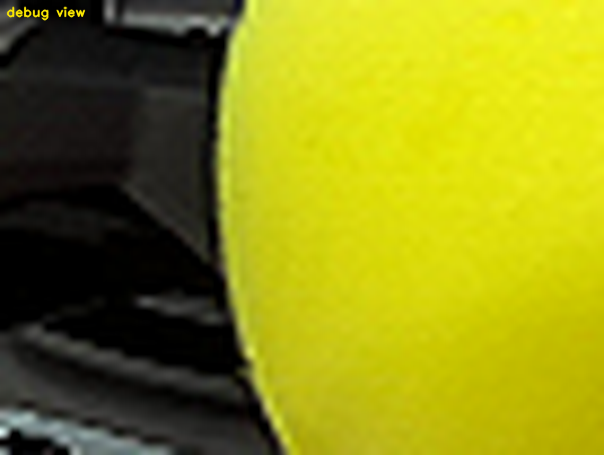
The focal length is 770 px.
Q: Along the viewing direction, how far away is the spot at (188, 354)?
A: 413 mm
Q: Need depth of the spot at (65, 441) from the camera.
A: 449 mm
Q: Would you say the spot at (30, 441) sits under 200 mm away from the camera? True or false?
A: false
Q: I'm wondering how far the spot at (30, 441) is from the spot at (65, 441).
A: 23 mm
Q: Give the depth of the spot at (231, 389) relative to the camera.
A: 390 mm
